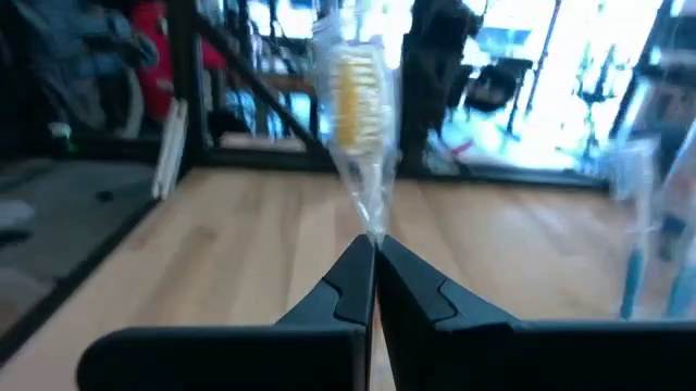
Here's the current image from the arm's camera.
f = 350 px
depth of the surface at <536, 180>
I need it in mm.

Around 622 mm

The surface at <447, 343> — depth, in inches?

Around 2 in

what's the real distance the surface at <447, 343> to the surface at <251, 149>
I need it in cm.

Around 61 cm

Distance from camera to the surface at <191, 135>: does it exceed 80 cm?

No

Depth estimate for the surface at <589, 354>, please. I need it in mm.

Around 35 mm

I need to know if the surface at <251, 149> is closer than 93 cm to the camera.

Yes

